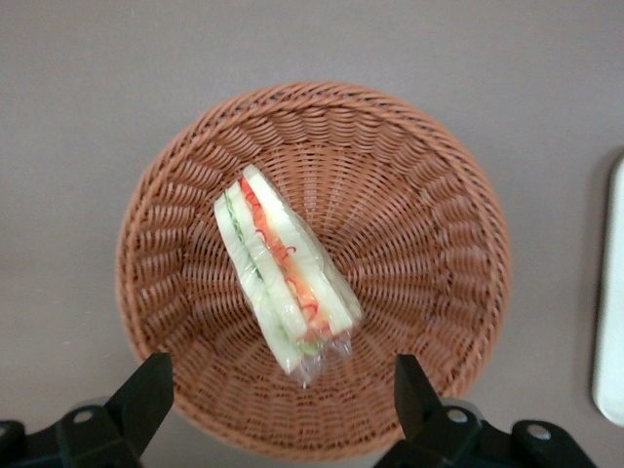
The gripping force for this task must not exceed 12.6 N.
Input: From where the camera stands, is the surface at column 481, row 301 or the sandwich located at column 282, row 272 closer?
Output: The sandwich located at column 282, row 272.
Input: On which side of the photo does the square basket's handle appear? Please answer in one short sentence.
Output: The basket is round rather than square, and no handle is visible on it.
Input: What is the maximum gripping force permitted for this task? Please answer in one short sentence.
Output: The maximum permitted gripping force is 12.6 N.
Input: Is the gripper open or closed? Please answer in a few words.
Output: The gripper is open.
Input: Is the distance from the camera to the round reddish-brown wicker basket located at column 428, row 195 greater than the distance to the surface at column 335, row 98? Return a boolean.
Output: True
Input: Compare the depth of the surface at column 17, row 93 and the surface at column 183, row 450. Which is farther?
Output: The surface at column 183, row 450.
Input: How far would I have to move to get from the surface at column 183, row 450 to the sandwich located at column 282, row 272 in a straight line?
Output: 0.247 m.
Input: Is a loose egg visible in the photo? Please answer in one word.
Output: No
